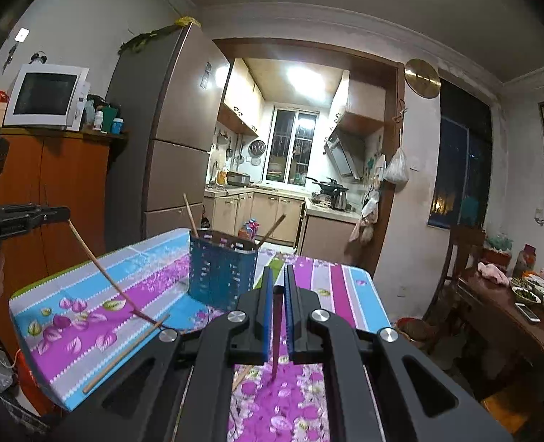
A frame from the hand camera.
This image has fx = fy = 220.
- i need the depth for the point at (195, 203)
No need to be exact.
- Depth: 140 centimetres.
- Looking at this photo, what's the depth of the point at (396, 303)? No need to be exact.
- About 154 centimetres from the camera.
- The point at (392, 158): more than 200 centimetres from the lens or not? Yes or no?
- No
- Which of the two, the point at (214, 248) or the point at (298, 158), is further from the camera?
- The point at (298, 158).
- Give the depth of the point at (374, 247) relative to the camera. No need to be exact.
- The camera is 154 centimetres from the point at (374, 247).
- Give me the depth of the point at (419, 384). No need to be exact.
- Estimated at 4 centimetres.
